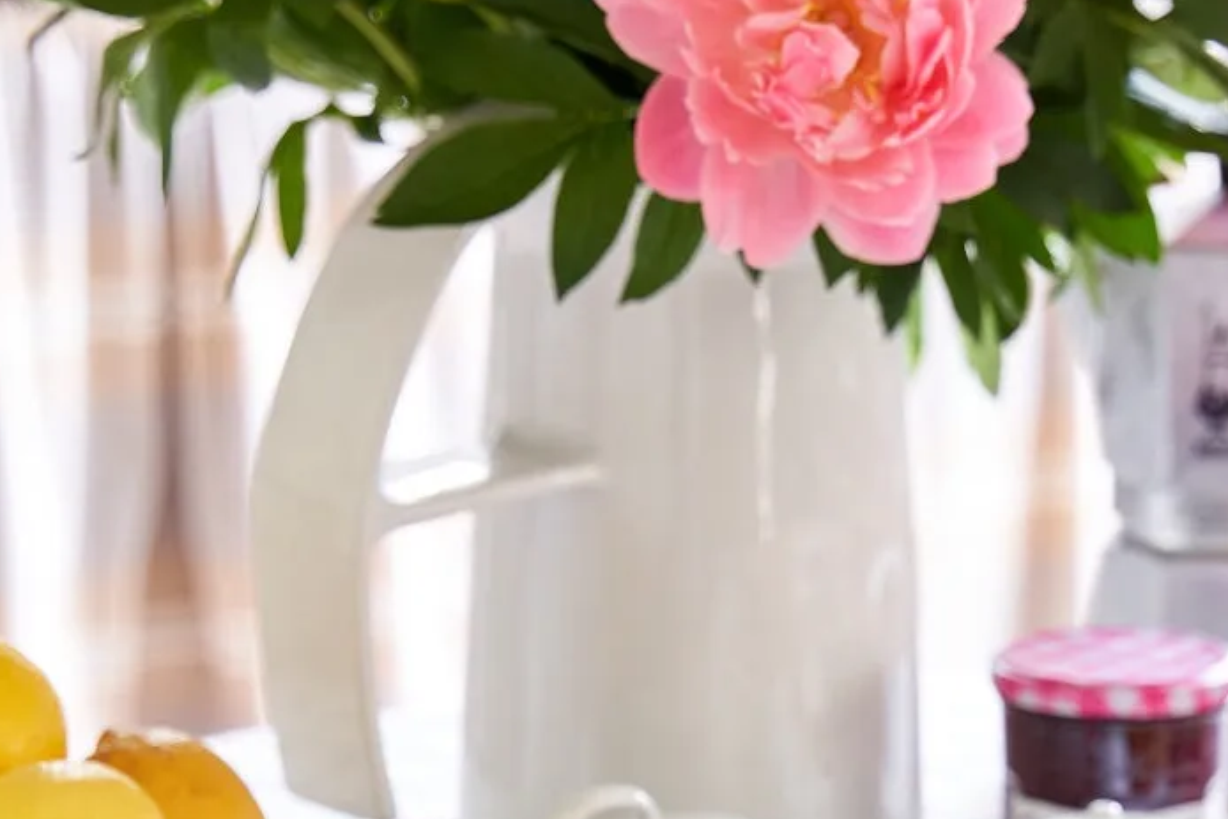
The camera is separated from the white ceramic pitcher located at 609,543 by 4.9 ft.
